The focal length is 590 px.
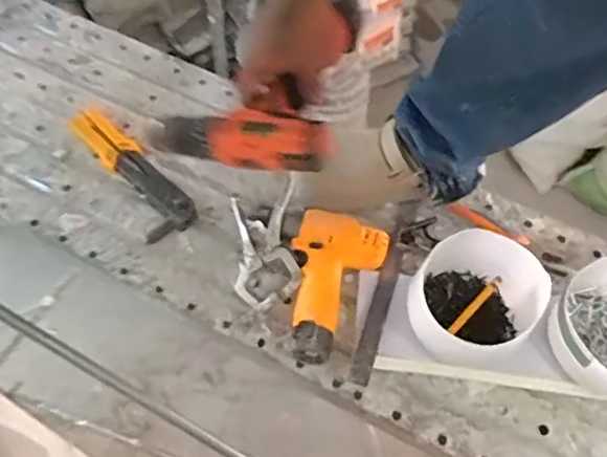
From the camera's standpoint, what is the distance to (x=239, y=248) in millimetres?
816

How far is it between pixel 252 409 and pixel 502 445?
1.345 metres

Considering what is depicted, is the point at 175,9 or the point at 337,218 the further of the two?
the point at 175,9

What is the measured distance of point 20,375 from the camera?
1786 millimetres

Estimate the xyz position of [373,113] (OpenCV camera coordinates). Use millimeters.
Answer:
(305, -502, 2594)

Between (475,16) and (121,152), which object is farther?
(121,152)

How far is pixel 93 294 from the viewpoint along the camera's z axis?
210.8cm

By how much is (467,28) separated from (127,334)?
1756 mm

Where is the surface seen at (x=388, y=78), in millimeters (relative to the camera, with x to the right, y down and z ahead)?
(379, -668, 2634)

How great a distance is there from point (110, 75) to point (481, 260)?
2.169 ft

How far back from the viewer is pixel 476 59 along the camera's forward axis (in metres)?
0.647

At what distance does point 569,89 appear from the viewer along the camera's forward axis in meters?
0.636

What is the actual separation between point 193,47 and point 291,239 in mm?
1697

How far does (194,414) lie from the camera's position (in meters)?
1.917

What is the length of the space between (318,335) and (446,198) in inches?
11.12

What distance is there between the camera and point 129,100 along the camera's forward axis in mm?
957

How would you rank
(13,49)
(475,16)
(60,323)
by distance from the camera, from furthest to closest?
(60,323)
(13,49)
(475,16)

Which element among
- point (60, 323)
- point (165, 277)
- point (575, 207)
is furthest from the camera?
point (575, 207)

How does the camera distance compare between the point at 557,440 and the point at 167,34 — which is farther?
the point at 167,34

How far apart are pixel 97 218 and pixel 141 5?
1477 mm

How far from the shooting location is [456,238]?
2.309ft

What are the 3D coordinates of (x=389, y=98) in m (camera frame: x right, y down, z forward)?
(0.381, -0.576, 2.616)

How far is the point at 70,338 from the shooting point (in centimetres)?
203.2
